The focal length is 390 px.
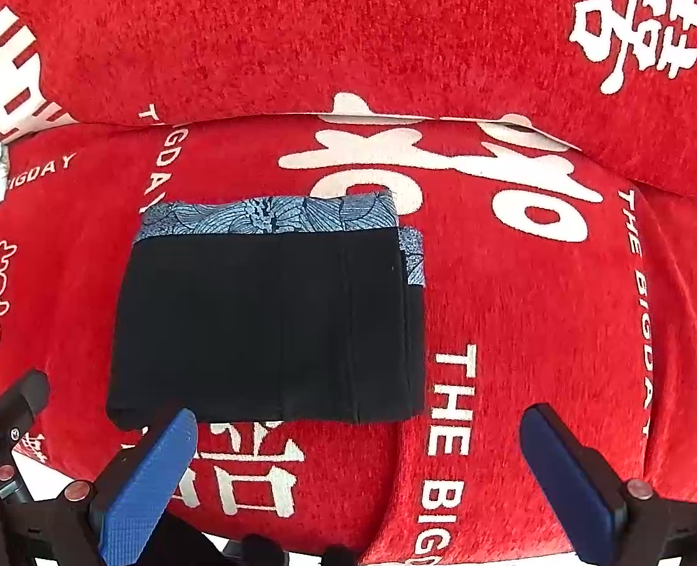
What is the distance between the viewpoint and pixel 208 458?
1.137 ft

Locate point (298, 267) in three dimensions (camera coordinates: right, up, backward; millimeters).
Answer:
(-42, 13, -320)

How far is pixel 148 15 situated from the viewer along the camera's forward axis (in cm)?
29.6

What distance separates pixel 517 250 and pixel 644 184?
279mm

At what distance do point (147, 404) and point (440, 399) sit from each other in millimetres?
268

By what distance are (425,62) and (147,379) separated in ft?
1.31

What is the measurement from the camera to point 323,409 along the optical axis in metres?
0.28

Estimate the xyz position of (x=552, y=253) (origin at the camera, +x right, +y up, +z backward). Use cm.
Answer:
(22.6, 3.4, -38.5)

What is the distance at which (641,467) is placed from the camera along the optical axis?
0.33 metres

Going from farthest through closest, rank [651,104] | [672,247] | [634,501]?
[672,247], [651,104], [634,501]

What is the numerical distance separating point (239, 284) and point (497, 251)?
0.860 ft

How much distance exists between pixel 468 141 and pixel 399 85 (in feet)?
0.38

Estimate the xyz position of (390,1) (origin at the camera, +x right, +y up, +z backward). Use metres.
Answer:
(0.037, 0.261, -0.285)

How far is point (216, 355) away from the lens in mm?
304

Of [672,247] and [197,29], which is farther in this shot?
[672,247]

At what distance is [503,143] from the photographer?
0.44m

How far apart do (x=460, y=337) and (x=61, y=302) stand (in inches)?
19.60

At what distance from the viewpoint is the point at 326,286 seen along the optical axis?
31.2cm

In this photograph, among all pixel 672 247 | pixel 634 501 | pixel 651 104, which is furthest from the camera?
pixel 672 247

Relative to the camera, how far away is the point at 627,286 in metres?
0.38

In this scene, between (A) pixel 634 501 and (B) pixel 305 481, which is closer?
(A) pixel 634 501

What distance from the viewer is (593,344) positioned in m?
0.35

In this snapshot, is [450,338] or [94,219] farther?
[94,219]
